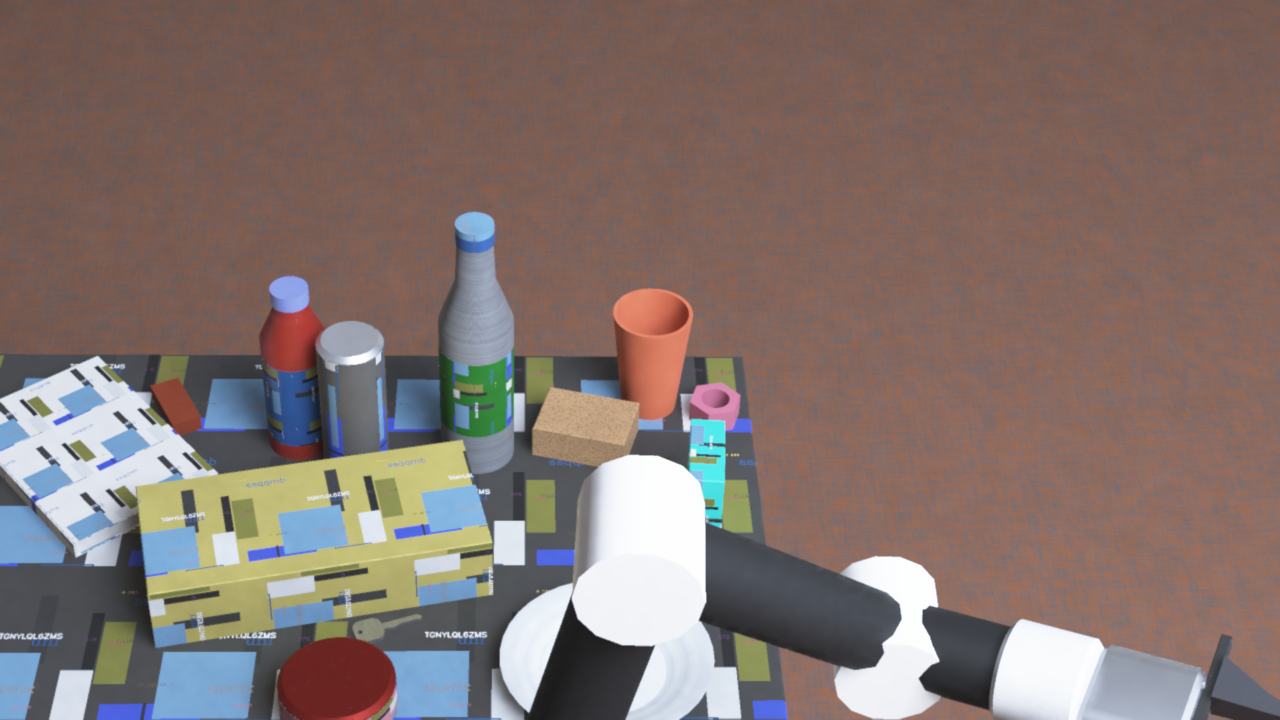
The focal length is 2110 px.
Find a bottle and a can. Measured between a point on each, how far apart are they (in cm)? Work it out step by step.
Bottle: at (477, 352), depth ≈ 165.0 cm
Can: at (337, 682), depth ≈ 150.5 cm
Offset in the image plane ≈ 25.2 cm
Depth offset = 165.0 - 150.5 = 14.5 cm
Straight-line distance = √(offset in the image plane² + depth offset²) = √(25.2² + 14.5²) = 29.1 cm
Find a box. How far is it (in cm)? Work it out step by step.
Pixel: (584, 427)
Opposite edges: (536, 420), (634, 437)
Span in the image = √((634 - 536)² + (437 - 420)²) = 99 px
True span ≈ 8.2 cm
Distance = focal length × true span / span in the image = 2110 × 8.2 / 99 = 174.8 cm
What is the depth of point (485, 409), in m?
1.69
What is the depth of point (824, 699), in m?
2.38
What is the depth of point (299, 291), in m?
1.65
